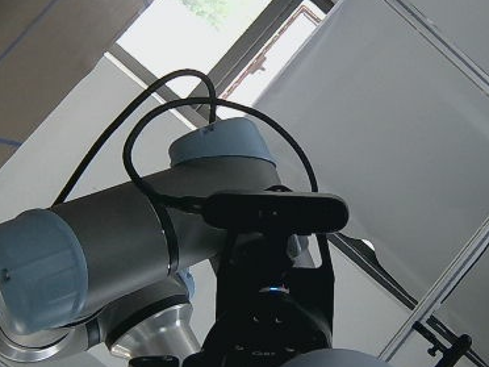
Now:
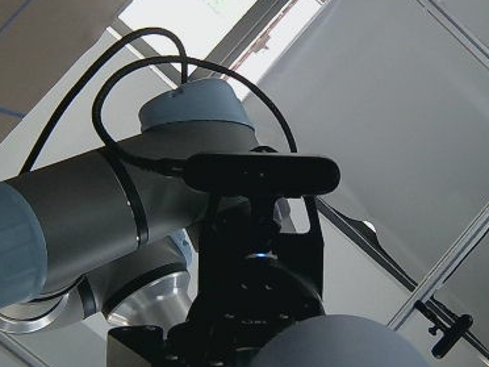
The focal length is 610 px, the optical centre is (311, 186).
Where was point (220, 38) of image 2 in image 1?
[218, 59]
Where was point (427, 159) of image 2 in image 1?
[425, 177]
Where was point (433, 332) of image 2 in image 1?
[432, 352]
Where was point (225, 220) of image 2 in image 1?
moved
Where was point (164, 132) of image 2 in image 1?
moved
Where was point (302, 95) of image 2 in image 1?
[299, 115]
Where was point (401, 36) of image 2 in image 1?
[396, 55]
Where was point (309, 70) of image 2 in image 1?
[305, 90]
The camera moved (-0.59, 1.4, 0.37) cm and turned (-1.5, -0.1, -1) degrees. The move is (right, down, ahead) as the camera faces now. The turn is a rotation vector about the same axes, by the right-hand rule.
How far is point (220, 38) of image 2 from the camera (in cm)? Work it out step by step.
In image 1: (218, 59)
Lens distortion: small
With the camera's turn undone = (218, 59) rotated by (1.5, 0.1, 1) degrees = (221, 41)
Shift in y = 41 - 38 = 3 px, too small to triangulate
Depth ≈ 267.3 cm
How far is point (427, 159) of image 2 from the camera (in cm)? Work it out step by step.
In image 1: (425, 177)
Lens distortion: small
With the camera's turn undone = (425, 177) rotated by (1.5, 0.1, 1) degrees = (426, 163)
Shift in y = 163 - 159 = 4 px, too small to triangulate
Depth ≈ 256.9 cm
